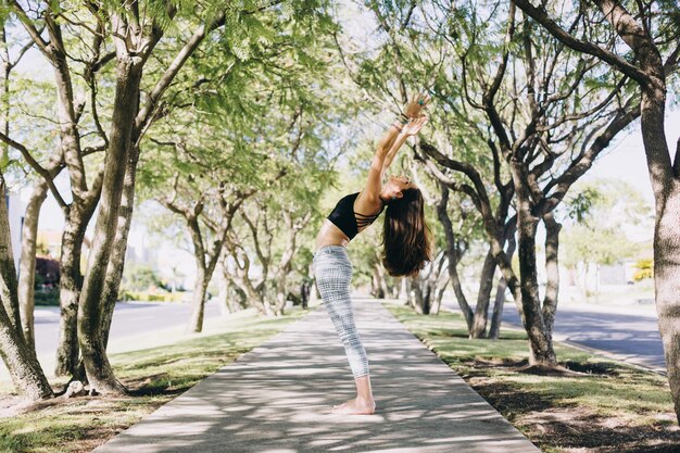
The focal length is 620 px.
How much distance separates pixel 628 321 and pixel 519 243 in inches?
748

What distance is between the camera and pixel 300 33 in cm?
820

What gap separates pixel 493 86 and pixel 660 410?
4.62 m

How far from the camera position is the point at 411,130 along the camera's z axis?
456cm

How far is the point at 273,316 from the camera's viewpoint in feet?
81.6

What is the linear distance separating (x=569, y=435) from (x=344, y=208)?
2437 mm

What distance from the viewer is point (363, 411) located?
17.1 ft

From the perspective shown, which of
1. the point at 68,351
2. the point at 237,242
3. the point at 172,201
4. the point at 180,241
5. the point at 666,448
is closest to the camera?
the point at 666,448

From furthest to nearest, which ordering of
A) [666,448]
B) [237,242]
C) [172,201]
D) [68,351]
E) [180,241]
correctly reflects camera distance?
1. [180,241]
2. [237,242]
3. [172,201]
4. [68,351]
5. [666,448]

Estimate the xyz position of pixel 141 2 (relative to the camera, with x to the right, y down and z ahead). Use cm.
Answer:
(-198, -223, 621)

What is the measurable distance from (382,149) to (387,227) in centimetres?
62

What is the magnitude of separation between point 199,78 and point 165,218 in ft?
84.6

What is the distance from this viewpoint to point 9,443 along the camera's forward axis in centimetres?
433

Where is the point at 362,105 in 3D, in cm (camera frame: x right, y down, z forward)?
(54, -293, 1515)

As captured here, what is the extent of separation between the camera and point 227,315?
3147cm

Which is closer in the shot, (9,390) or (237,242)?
(9,390)

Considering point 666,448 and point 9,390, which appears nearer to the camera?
point 666,448

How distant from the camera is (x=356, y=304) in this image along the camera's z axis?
1393 inches

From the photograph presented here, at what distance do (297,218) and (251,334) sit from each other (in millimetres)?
14094

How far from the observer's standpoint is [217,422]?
511 cm

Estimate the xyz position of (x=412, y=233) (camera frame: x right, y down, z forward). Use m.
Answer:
(0.54, 0.05, 4.68)

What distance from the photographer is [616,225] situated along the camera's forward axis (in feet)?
174

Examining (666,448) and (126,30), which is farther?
(126,30)
